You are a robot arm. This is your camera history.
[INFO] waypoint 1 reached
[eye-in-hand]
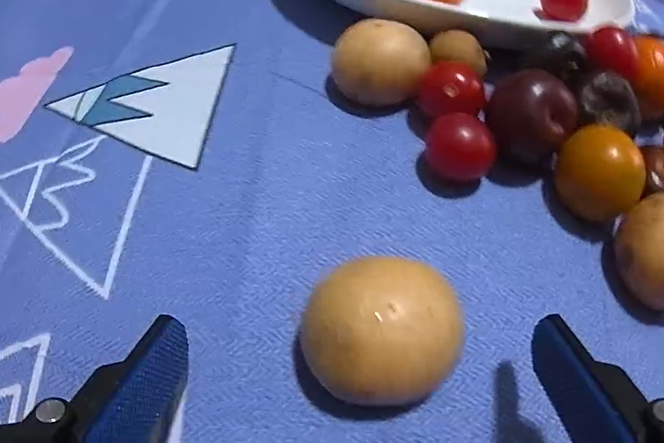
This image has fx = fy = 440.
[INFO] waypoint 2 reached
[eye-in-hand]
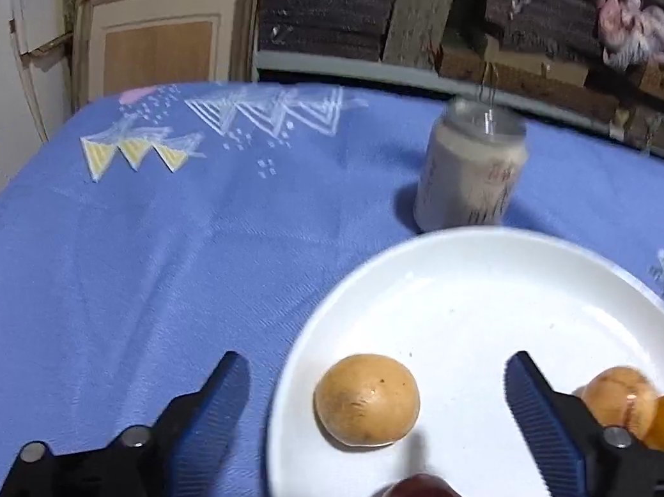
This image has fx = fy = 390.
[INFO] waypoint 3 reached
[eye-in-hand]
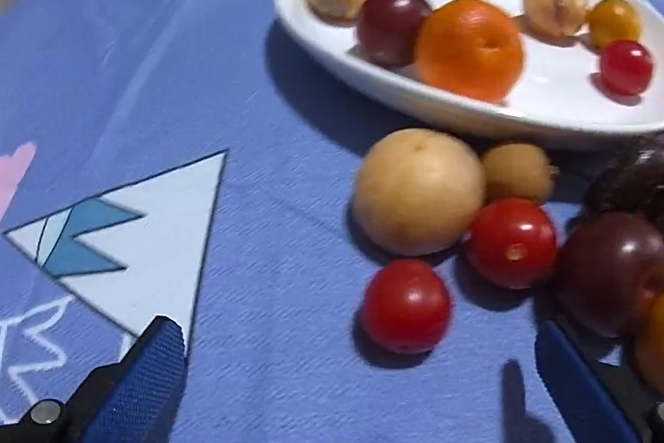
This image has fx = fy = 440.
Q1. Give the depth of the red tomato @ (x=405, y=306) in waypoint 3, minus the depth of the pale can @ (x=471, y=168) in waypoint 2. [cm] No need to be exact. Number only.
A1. -11

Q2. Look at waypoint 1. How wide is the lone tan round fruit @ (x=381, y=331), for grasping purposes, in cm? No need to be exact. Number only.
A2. 4

